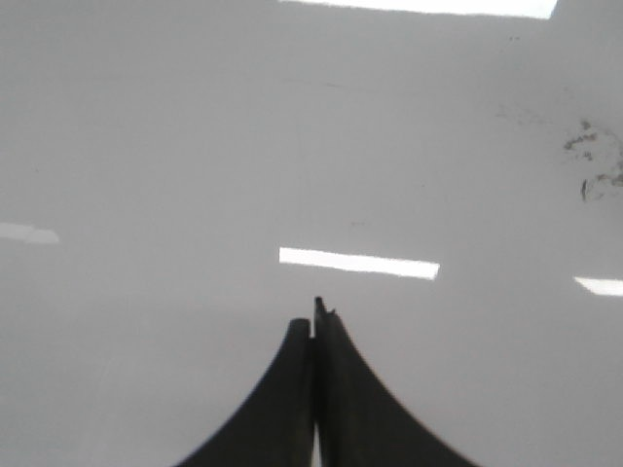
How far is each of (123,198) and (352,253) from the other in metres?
0.166

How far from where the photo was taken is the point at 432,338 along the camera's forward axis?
0.323m

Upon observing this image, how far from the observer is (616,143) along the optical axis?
34.3 cm

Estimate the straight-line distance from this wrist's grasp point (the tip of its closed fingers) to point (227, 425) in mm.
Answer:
47

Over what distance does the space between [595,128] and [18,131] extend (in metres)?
0.414

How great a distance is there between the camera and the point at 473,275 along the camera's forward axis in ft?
1.081

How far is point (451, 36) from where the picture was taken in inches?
14.01

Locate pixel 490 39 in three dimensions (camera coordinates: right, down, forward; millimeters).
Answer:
(133, -135, 355)

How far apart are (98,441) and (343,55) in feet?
1.031

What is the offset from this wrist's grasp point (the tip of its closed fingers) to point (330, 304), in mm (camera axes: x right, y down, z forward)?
(12, 24, 211)

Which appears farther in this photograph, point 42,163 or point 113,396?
point 42,163

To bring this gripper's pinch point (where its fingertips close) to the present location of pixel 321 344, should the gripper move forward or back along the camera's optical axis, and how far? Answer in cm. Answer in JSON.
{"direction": "back", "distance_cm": 1.9}

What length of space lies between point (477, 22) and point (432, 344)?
0.774ft

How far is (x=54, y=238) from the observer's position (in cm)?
33.6

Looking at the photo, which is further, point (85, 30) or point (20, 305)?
point (85, 30)

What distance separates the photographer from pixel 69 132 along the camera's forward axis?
0.347m

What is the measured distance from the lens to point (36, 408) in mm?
321

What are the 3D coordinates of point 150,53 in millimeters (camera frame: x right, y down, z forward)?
(-116, -125, 355)

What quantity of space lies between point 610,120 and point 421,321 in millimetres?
199

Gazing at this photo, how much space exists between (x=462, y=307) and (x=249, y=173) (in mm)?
174

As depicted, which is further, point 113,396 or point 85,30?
point 85,30

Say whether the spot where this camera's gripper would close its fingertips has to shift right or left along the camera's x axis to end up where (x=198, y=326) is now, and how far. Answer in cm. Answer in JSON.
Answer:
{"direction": "left", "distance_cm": 7.8}

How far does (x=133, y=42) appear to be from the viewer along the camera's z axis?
14.04 inches

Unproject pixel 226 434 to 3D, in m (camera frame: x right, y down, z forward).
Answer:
(-0.012, 0.030, 0.069)

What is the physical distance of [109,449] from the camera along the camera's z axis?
0.317 meters
